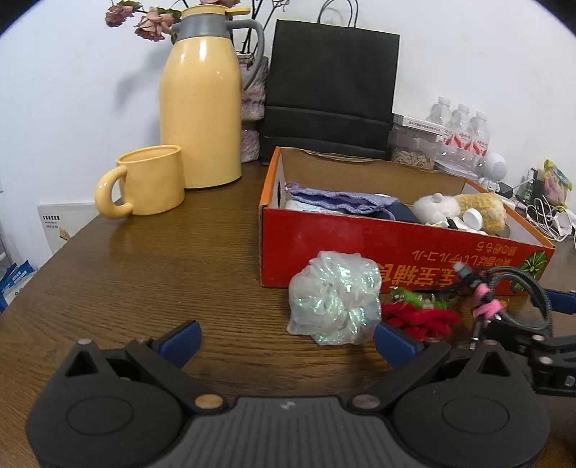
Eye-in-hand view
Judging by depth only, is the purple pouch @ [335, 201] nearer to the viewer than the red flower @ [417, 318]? No
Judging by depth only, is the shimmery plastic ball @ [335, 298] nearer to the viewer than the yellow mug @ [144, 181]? Yes
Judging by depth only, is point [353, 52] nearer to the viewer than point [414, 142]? Yes
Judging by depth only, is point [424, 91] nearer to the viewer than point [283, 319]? No
